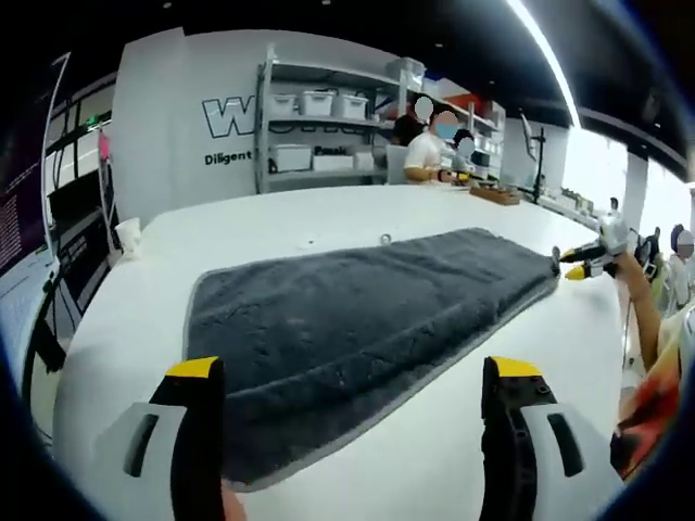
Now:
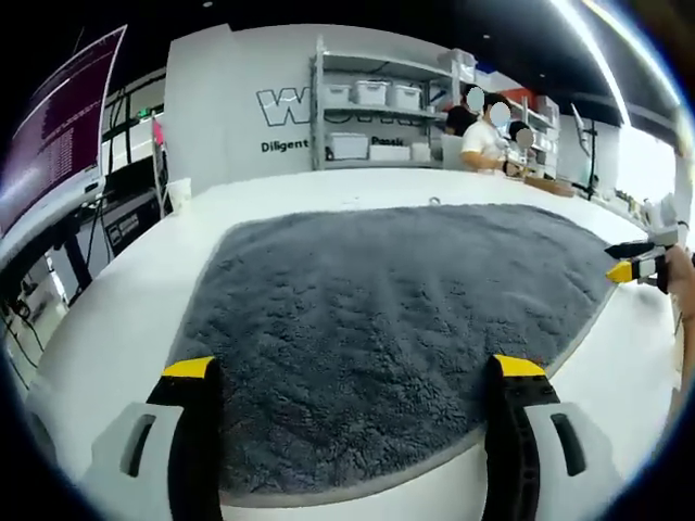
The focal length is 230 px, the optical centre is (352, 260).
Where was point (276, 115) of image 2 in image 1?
[220, 126]
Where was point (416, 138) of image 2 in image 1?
[360, 146]
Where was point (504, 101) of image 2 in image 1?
[451, 110]
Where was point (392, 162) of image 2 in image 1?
[335, 172]
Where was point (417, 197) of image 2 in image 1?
[369, 231]
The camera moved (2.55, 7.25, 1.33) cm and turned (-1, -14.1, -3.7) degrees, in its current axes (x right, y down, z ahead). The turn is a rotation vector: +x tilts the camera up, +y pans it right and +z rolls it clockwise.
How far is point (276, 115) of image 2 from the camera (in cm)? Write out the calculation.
Same point in image 1: (220, 126)
Lens distortion: too large to triangulate
Depth by eye ≈ 208.0 cm
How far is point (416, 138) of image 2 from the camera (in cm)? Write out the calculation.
Same point in image 1: (360, 146)
Lens distortion: too large to triangulate
Depth by eye ≈ 266.3 cm
